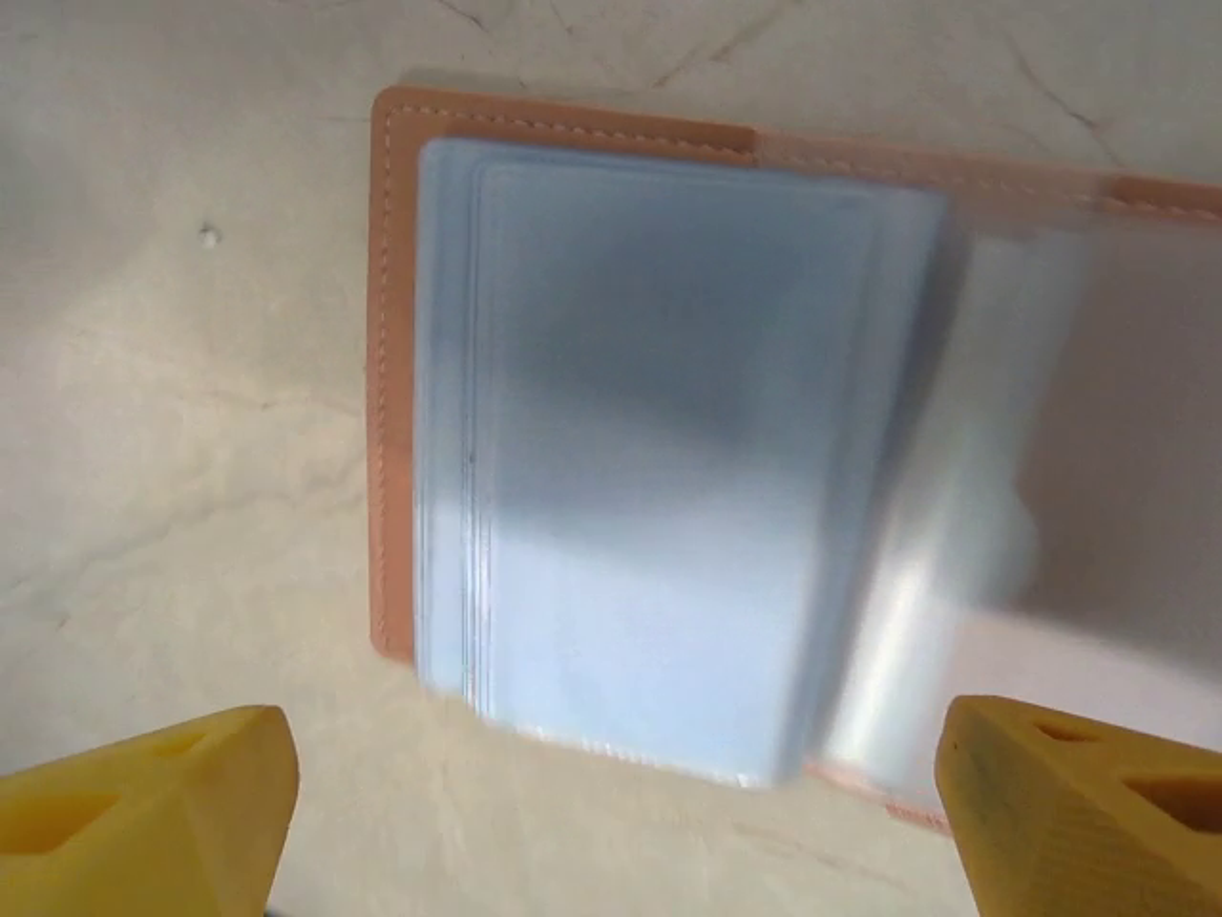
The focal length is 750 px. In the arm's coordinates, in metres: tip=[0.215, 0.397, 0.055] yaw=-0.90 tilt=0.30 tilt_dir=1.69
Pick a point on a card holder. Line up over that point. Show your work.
Card holder: at (629, 440)
Going straight down, the gripper lands at: (660, 627)
Error right in the picture: about -0.005 m
Error up in the picture: about 0.031 m
Picture right, in the arm's axes = (cos(yaw), sin(yaw)) = (cos(-0.90), sin(-0.90)) = (0.622, -0.783)
Picture up, in the arm's axes = (-sin(yaw), cos(yaw)) = (0.783, 0.622)
Move = error right * picture right + error up * picture up = -0.005 * (0.622, -0.783) + 0.031 * (0.783, 0.622) = (0.021, 0.023) m
Goal = tip + move = (0.215, 0.397) + (0.021, 0.023) = (0.236, 0.420) m
Length of the move = sqrt(0.021^2 + 0.023^2) = 0.031 m
Lined up to begin with (within 0.02 m)? 0.031 >= 0.02, so no
